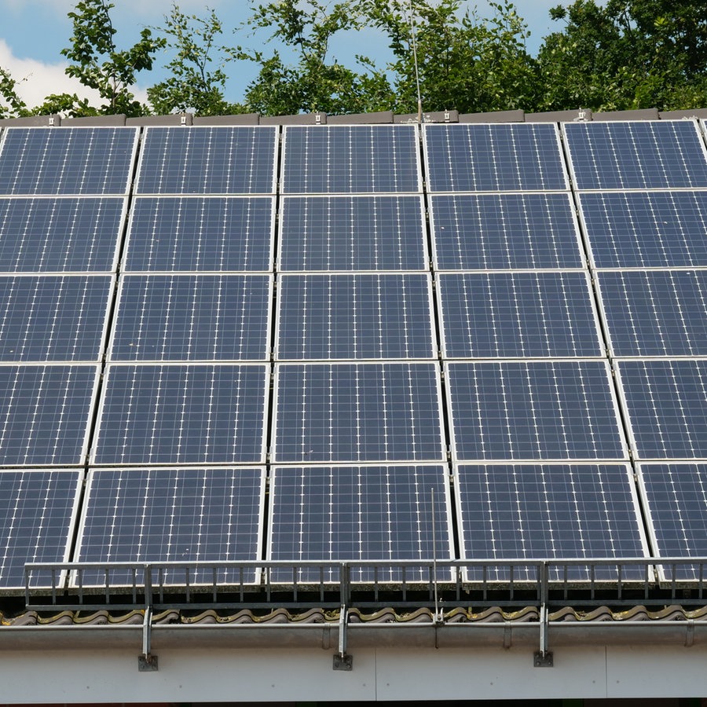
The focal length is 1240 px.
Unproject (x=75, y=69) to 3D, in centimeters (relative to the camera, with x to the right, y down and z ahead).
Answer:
(-882, -902, 3925)

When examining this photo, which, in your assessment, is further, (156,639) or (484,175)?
(484,175)

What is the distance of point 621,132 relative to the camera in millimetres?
18000

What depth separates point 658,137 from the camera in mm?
17906

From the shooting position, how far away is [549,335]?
15.0m

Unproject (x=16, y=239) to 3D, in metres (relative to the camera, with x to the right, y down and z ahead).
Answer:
(-4.45, -1.51, 16.34)

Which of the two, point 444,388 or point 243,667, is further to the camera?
point 444,388

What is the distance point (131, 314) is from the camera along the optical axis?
15.3 m

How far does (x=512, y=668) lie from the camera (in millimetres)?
11531

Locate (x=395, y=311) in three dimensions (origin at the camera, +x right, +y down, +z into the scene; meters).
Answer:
(0.52, -0.52, 15.30)

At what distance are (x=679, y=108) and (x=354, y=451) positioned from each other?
85.4 feet

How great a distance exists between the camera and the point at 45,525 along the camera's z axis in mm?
12961

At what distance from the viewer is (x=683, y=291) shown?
1556 centimetres

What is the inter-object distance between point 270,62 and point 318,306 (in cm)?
2764

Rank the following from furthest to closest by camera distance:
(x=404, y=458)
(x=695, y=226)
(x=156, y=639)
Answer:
(x=695, y=226)
(x=404, y=458)
(x=156, y=639)

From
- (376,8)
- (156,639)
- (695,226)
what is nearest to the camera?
(156,639)

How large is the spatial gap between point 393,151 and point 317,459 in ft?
19.6

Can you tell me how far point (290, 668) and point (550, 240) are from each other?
7.16m

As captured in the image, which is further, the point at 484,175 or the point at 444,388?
the point at 484,175

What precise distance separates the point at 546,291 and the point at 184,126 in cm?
624

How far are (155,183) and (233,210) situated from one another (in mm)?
1271

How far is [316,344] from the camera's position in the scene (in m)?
14.9

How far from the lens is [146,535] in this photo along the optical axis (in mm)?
12844
